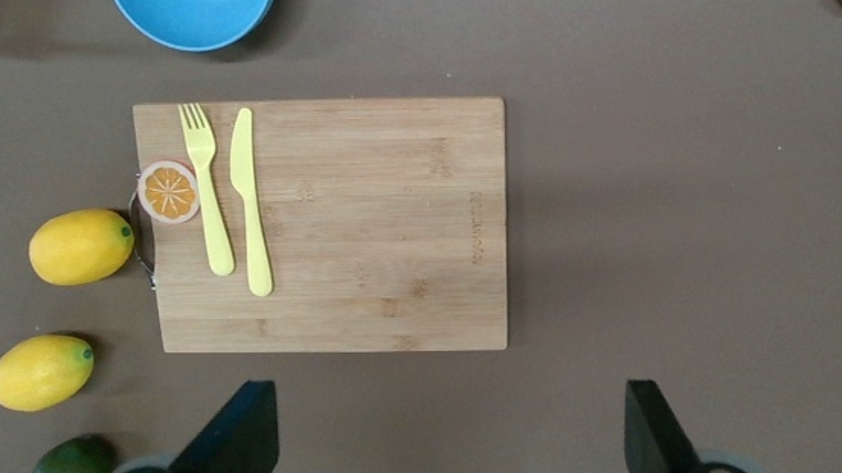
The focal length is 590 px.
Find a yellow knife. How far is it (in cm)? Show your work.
Location: (243, 141)
Endpoints: (237, 117), (259, 295)
Size in pixels = √((259 - 237)² + (295 - 117)²) = 179 px
Physical size ≈ 16.6 cm
Distance = focal length · physical size / size in pixels = 590 · 16.6 / 179 = 54.7 cm
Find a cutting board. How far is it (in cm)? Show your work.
Location: (382, 193)
Endpoints: (153, 228), (505, 223)
Size in pixels = √((505 - 153)² + (228 - 223)²) = 352 px
Physical size ≈ 32.3 cm
Distance = focal length · physical size / size in pixels = 590 · 32.3 / 352 = 54.1 cm
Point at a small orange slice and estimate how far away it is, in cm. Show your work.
Location: (168, 197)
Endpoints: (168, 160), (168, 223)
Size in pixels = 223 - 160 = 63 px
Physical size ≈ 5.7 cm
Distance = focal length · physical size / size in pixels = 590 · 5.7 / 63 = 53.4 cm
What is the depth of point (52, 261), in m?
0.498
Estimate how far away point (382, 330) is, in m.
0.557
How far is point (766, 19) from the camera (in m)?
0.516
